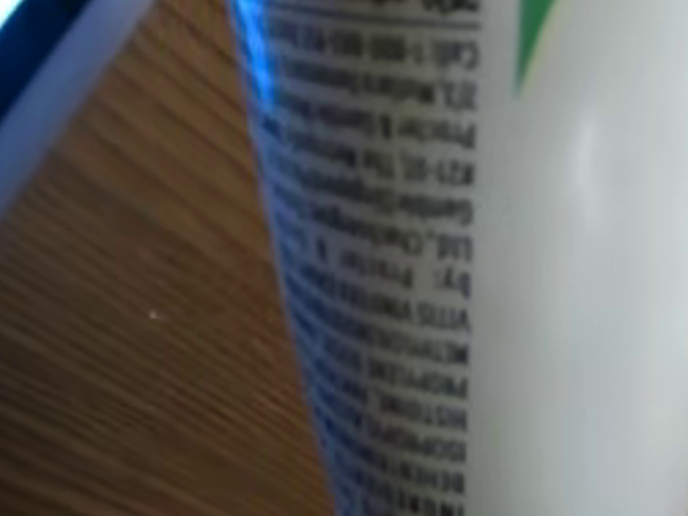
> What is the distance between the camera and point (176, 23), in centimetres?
22.0 cm
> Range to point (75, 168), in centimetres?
19.9 cm
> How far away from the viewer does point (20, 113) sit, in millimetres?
116 mm
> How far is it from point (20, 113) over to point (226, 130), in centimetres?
11.2 cm
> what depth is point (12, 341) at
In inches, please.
7.4 in
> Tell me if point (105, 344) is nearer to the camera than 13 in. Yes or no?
Yes
